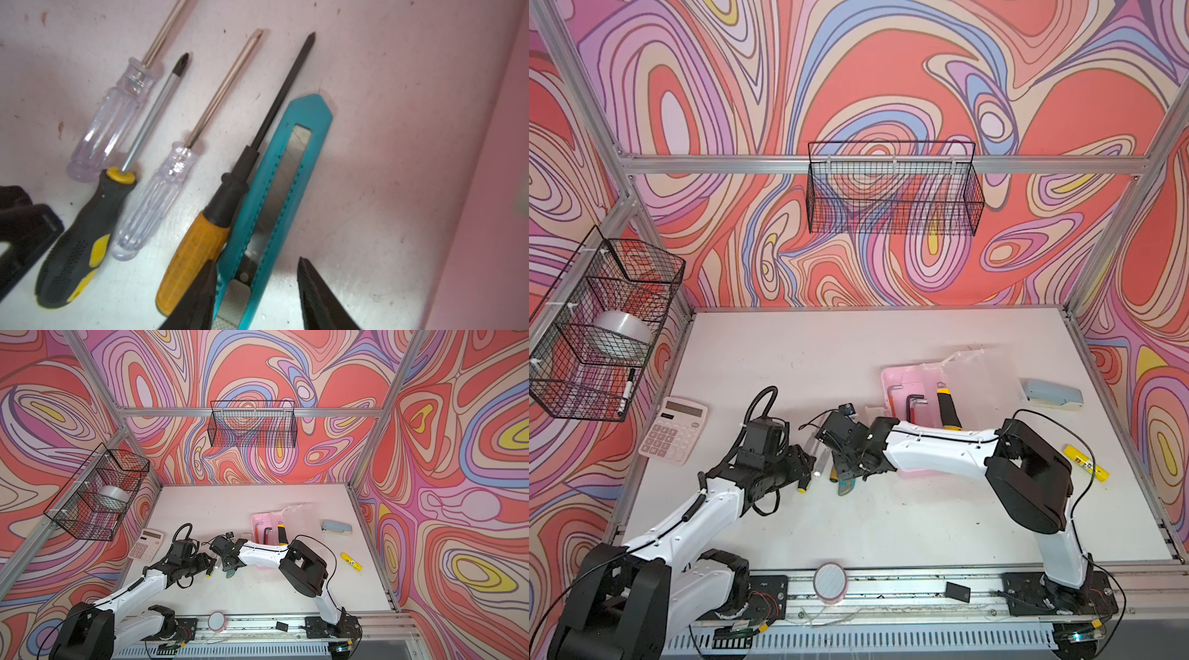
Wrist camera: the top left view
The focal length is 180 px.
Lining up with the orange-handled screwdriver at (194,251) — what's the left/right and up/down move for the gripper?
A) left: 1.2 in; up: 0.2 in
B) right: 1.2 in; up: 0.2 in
A
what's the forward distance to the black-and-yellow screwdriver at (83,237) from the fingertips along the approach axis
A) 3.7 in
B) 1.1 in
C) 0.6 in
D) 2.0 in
C
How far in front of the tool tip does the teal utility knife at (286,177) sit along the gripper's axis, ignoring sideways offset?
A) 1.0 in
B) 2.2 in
A
